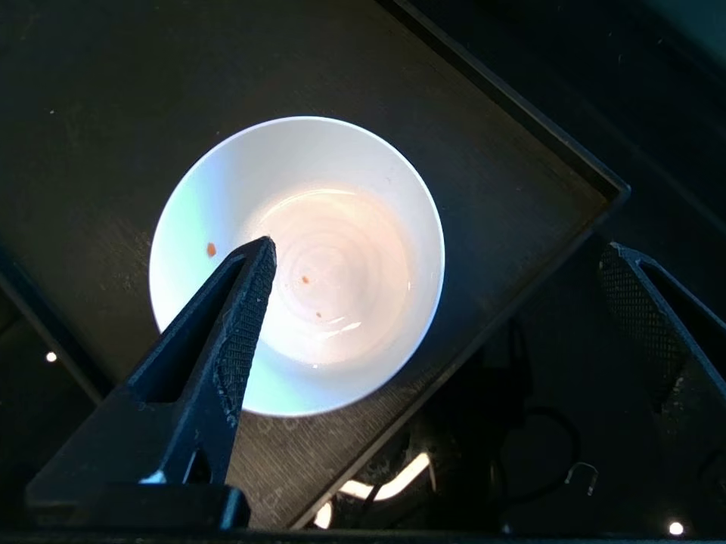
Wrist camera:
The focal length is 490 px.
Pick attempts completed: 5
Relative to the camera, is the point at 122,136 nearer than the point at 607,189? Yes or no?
No

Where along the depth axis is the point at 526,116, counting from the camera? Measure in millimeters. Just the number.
240

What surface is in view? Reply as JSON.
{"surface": "dark tabletop", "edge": "raised rim"}

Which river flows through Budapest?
The Danube

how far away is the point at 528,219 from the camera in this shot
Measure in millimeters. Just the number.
237

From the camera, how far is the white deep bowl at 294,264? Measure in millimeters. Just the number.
242

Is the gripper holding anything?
No, its jaws are open with nothing held between them.

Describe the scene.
A round white bowl with a few small orange-red specks inside sits on a dark surface with a raised edge. Two black gripper fingers reach in from the left and right. The area beyond the surface is mostly dark, with some bright lights or reflections near the bottom.

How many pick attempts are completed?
5 pick attempts

